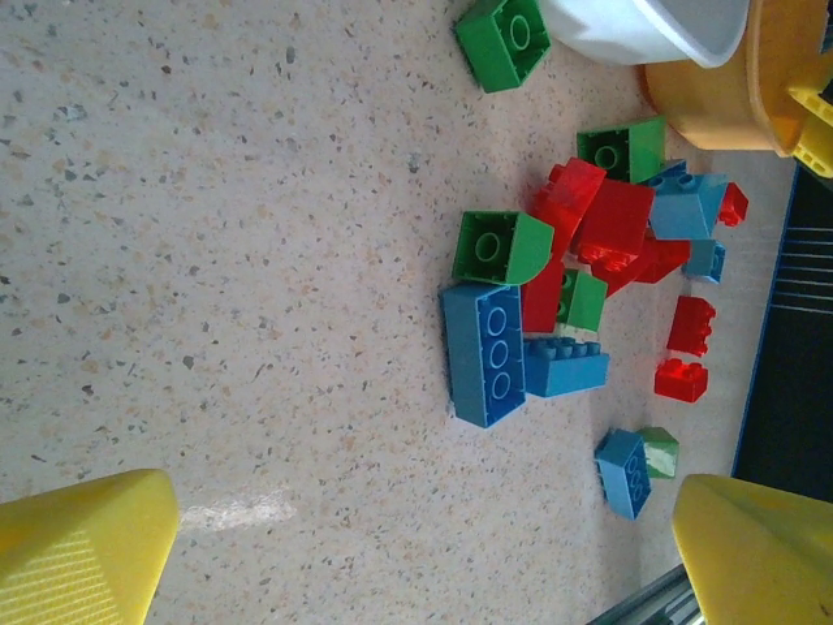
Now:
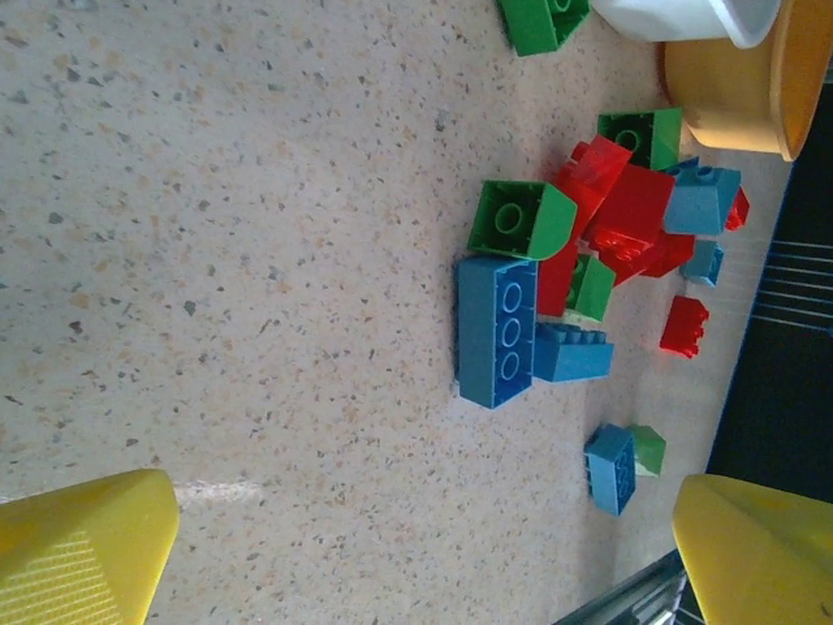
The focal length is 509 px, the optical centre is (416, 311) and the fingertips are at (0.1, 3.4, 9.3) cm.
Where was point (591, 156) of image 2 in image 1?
[566, 179]
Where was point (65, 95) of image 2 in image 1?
[65, 193]
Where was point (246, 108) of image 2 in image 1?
[226, 180]
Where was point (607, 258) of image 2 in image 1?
[597, 270]
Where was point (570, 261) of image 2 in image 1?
[558, 277]
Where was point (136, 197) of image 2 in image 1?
[132, 271]
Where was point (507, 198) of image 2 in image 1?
[485, 227]
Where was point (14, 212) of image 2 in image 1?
[27, 298]
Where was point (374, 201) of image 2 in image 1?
[354, 245]
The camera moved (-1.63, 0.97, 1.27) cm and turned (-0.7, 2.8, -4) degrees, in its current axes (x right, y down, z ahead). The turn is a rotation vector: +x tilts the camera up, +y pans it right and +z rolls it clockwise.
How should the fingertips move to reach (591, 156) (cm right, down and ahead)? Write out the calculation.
In image 1: (566, 179)
Lens distortion: small
With the camera's turn undone = (566, 179) rotated by (0.7, -2.8, 4) degrees = (549, 184)
Disparity in x = 549 - 591 = -42 px
Pixels from centre = 549 - 416 = 133 px
Depth = (focal length × move right - pixels from centre × move ahead) / disparity = (509 × (-1.63) - 133 × 1.27) / (-42) = (-829.67 - 168.91) / (-42) = -998.58 / (-42) = 23.8 cm
Right of the camera = (x - centre x) × depth / focal length = (591 - 416) × 23.8 / 509 = 8.2 cm
Down from the camera = (y - centre y) × depth / focal length = (156 - 311) × 23.8 / 509 = -7.2 cm
From the fingertips = (right, down, depth) - fingertips = (8.2, -7.2, 23.8) - (0.1, 3.4, 9.3) = (8.1, -10.6, 14.5) cm
Would the fingertips close on that exact spot? no
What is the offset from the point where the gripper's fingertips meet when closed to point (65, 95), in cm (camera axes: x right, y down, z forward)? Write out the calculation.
In image 1: (65, 193)
Lens distortion: small
With the camera's turn undone = (65, 193) rotated by (0.7, -2.8, 4) degrees = (36, 156)
Disparity in y = 156 - 95 = 61 px
Pixels from centre = 156 - 311 = -155 px
Depth = (focal length × move down - pixels from centre × move ahead) / disparity = (509 × 0.97 - (-155) × 1.27) / 61 = (493.73 - (-196.85)) / 61 = 690.58 / 61 = 11.3 cm
Right of the camera ≈ -7.9 cm
Down from the camera ≈ -4.9 cm
From the fingertips = (right, down, depth) - fingertips = (-7.9, -4.9, 11.3) - (0.1, 3.4, 9.3) = (-8.0, -8.3, 2.0) cm
Would the fingertips close on that exact spot? no
